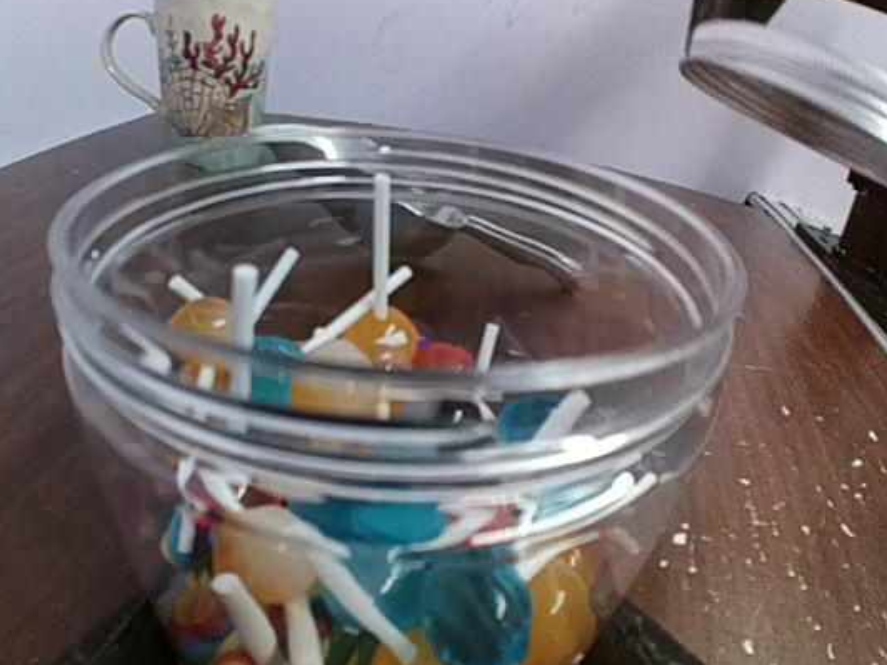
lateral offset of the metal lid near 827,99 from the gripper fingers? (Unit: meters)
0.088 meters right.
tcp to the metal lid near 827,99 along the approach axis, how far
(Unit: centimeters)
Around 2.9 centimeters.
